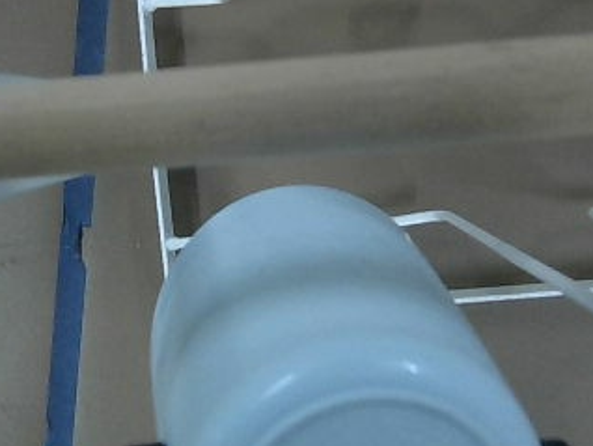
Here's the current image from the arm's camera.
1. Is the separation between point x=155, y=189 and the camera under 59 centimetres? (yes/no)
yes
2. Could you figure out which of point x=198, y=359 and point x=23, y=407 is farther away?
Point x=23, y=407 is the farther one.
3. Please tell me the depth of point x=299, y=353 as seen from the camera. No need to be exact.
13 centimetres.
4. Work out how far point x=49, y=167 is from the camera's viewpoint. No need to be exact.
Around 12 centimetres.
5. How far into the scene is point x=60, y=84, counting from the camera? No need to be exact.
Depth: 12 centimetres.
